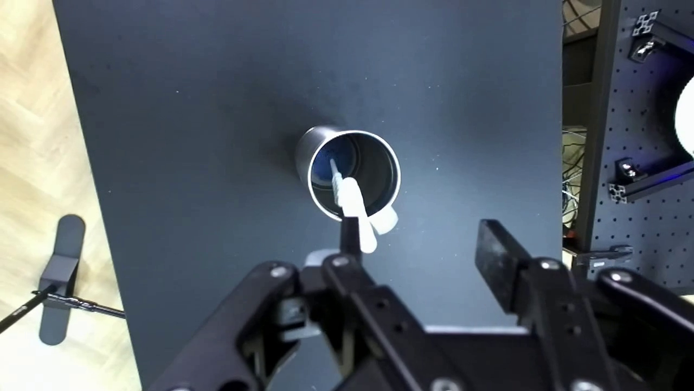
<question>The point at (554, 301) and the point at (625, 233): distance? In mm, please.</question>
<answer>721 millimeters</answer>
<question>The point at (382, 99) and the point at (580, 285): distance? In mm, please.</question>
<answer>484 millimeters</answer>
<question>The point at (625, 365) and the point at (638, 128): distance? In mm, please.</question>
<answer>678 millimeters</answer>
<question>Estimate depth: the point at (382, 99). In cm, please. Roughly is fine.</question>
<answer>58 centimeters</answer>
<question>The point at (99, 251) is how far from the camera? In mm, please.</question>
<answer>1241 millimeters</answer>
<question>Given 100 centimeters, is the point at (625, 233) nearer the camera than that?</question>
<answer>yes</answer>
